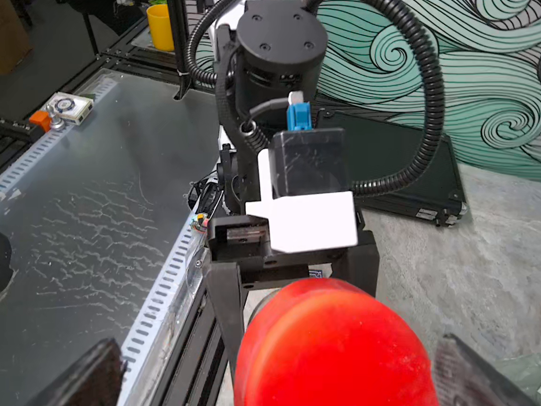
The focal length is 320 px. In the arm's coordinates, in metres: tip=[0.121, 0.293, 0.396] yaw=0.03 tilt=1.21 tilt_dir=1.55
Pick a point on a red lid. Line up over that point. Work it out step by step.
Red lid: at (336, 363)
Going straight down, the gripper lands at: (273, 353)
Error right in the picture ≈ 0.019 m
Error up in the picture ≈ -0.003 m
Picture right, in the arm's axes = (cos(yaw), sin(yaw)) = (cos(0.03), sin(0.03)) = (1.000, 0.030)
Picture up, in the arm's axes = (-sin(yaw), cos(yaw)) = (-0.030, 1.000)
Move = error right · picture right + error up · picture up = 0.019 · (1.000, 0.030) + (-0.003) · (-0.030, 1.000) = (0.019, -0.002) m
Target = tip + move = (0.121, 0.293) + (0.019, -0.002) = (0.140, 0.291) m
Distance to move = √(0.019² + (-0.002)²) = 0.019 m
Lined up already (within 0.02 m)? 0.019 < 0.02, so yes
